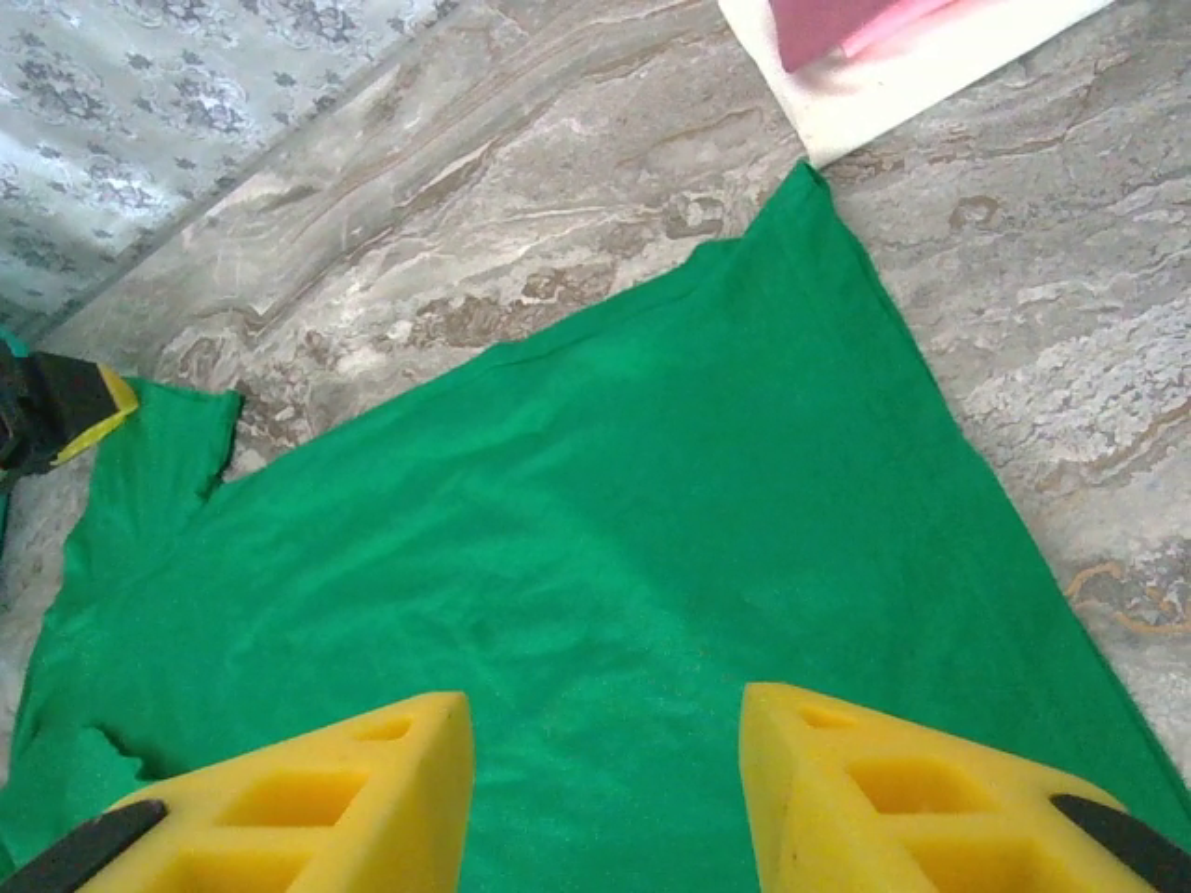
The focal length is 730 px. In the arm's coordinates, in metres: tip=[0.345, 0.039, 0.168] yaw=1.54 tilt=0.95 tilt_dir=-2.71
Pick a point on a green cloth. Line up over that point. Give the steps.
Green cloth: pixel (713, 484)
Spot straight below the gripper: (876, 719)
Error right in the image ≈ -0.043 m
Error up in the image ≈ 0.080 m
Image right, in the arm's axes = (cos(yaw), sin(yaw)) = (cos(1.54), sin(1.54)) = (0.031, 1.000)
Image up, in the arm's axes = (-sin(yaw), cos(yaw)) = (-1.000, 0.031)
Move = error right * image right + error up * image up = -0.043 * (0.031, 1.000) + 0.080 * (-1.000, 0.031) = (-0.081, -0.041) m
Target = tip + move = (0.345, 0.039) + (-0.081, -0.041) = (0.264, -0.002) m
Length of the move = sqrt((-0.081)^2 + (-0.041)^2) = 0.091 m
Lined up to begin with (within 0.02 m)? 0.091 >= 0.02, so no
